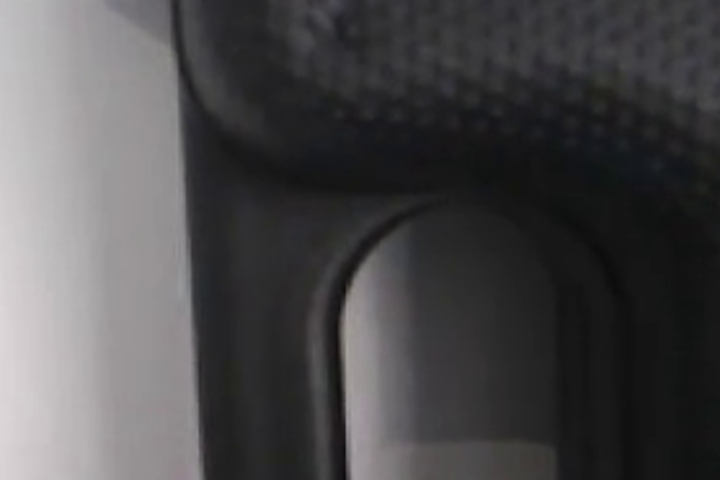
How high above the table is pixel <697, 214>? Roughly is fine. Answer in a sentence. Relative to the table, the height of pixel <697, 214> is 50 millimetres.
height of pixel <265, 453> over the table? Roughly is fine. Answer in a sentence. Relative to the table, the height of pixel <265, 453> is 36 millimetres.
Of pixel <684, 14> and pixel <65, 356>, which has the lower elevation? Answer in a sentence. The one that's lower is pixel <65, 356>.
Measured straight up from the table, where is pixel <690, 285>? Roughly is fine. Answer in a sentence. Relative to the table, the height of pixel <690, 285> is 46 millimetres.
